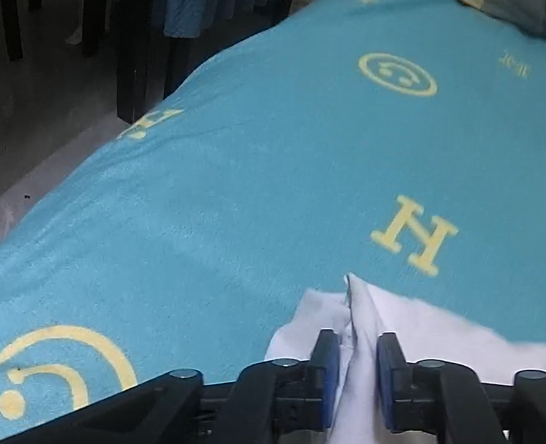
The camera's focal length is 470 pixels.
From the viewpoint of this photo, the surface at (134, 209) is 10 inches away.
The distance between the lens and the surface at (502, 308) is 9 inches.
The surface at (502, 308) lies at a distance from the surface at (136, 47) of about 32 inches.
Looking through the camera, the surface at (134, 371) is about 7 inches away.
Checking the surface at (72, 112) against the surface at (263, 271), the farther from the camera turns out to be the surface at (72, 112).
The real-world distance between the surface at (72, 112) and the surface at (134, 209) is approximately 31 inches.
